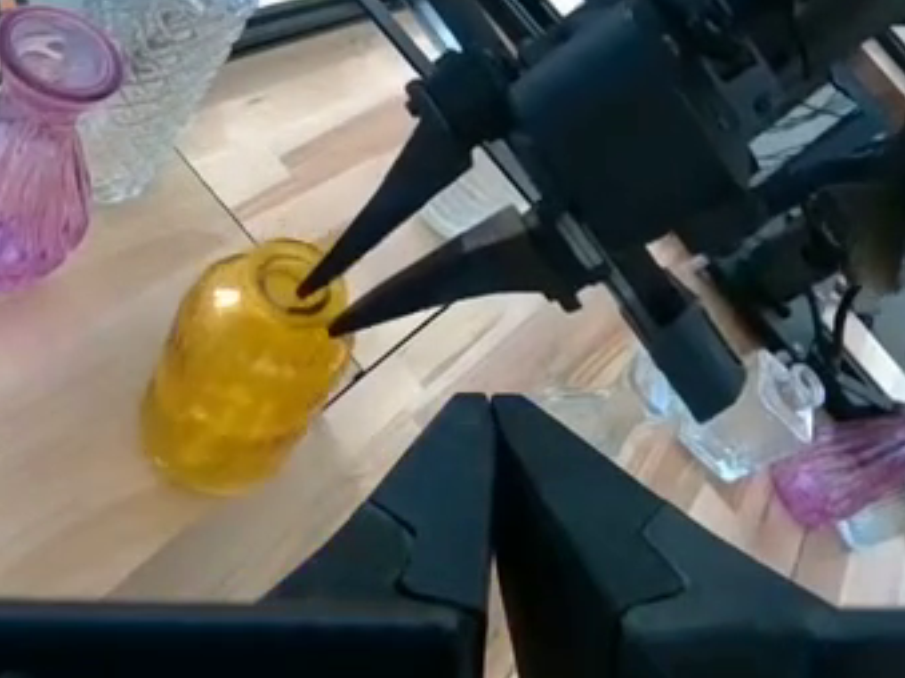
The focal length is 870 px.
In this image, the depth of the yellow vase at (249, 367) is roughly 27.2 centimetres.
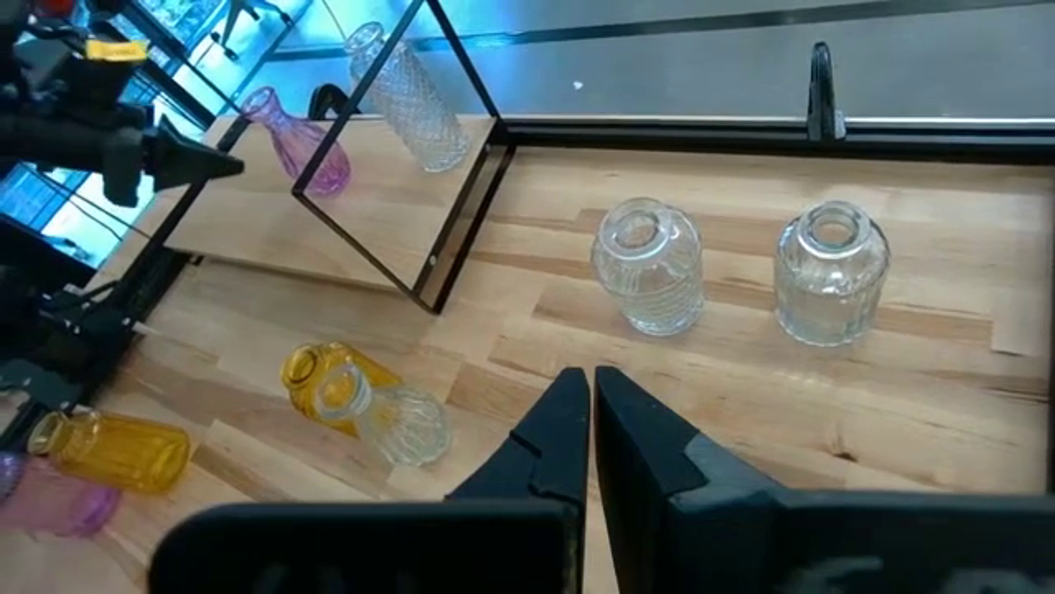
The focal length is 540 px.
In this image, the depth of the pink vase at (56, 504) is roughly 48.0 centimetres.
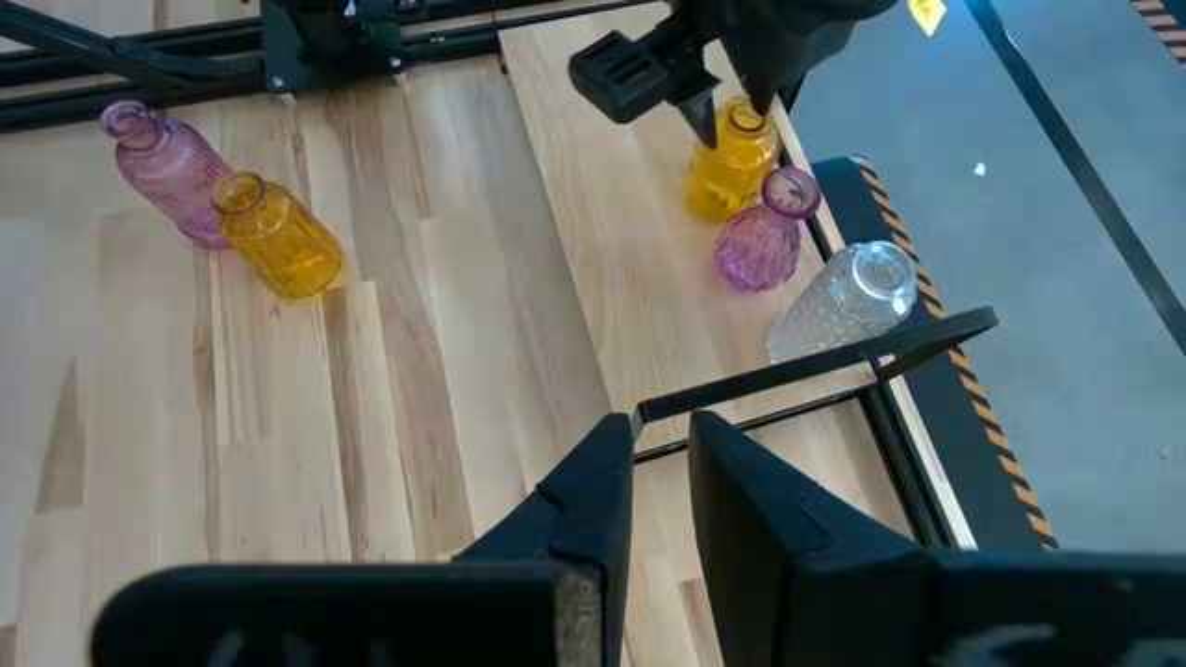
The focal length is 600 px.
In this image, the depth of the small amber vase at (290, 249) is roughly 44.7 centimetres.
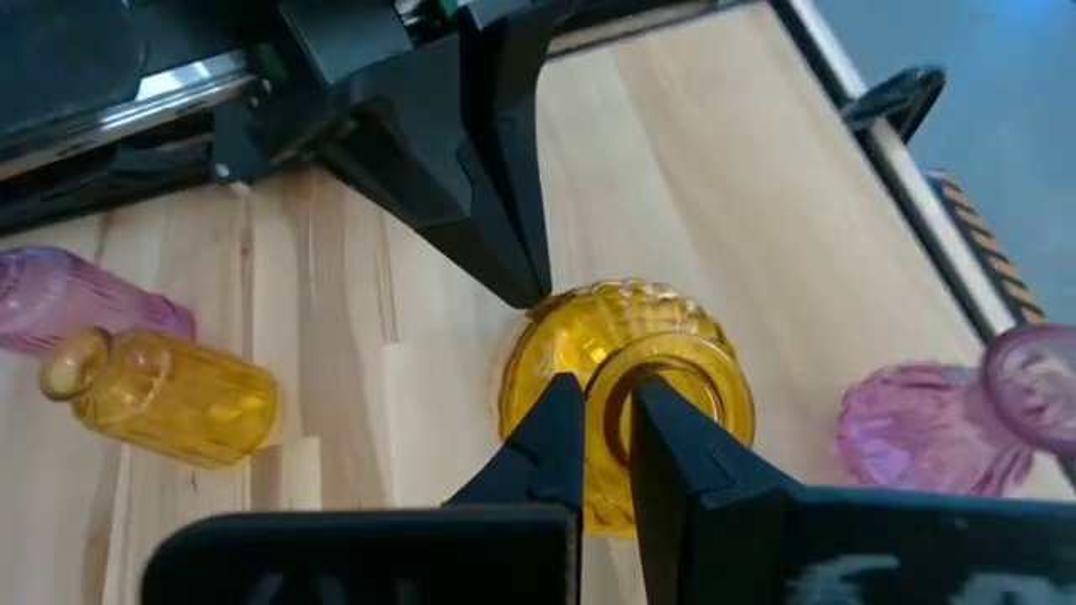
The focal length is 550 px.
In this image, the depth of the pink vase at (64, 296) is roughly 28.5 centimetres.
